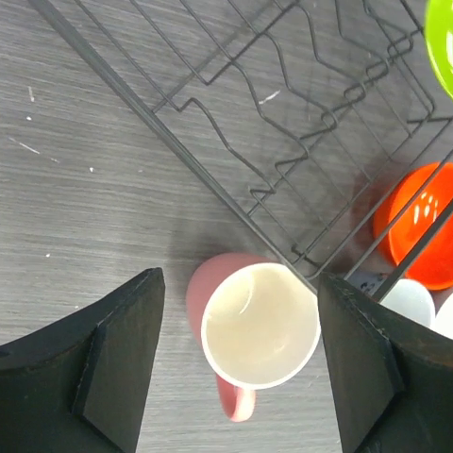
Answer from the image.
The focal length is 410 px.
From the tips of the fingers, how far forward along the approach axis is the pink mug? Roughly is fine. Reply in plain English.
Answer:
9 centimetres along the approach axis.
How long is a straight line from the fingertips to the orange-red bowl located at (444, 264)? Roughly is fine. Reply in plain English.
Answer:
Estimated at 30 centimetres.
Compute the lateral displacement of the pink mug from the center of the fingertips. Roughly is fine. Reply in plain English.
Answer:
1 centimetre to the right.
